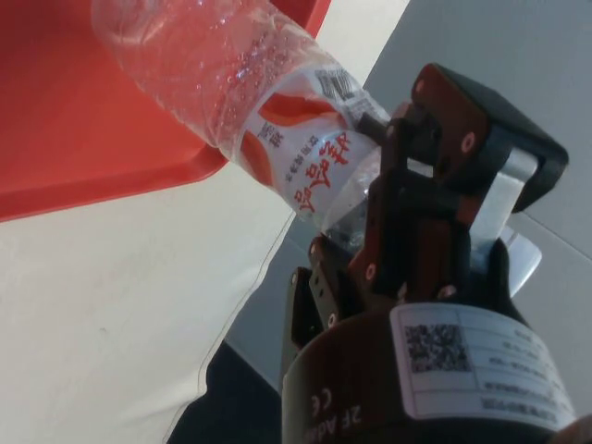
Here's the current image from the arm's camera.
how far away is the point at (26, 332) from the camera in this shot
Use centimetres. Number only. 41.5
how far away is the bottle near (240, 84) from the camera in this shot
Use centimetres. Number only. 22.0
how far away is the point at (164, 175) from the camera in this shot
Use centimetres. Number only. 40.5
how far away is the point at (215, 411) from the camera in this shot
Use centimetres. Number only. 103.7
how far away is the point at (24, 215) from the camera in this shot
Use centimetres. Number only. 31.3
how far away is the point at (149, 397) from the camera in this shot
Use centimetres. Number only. 71.1
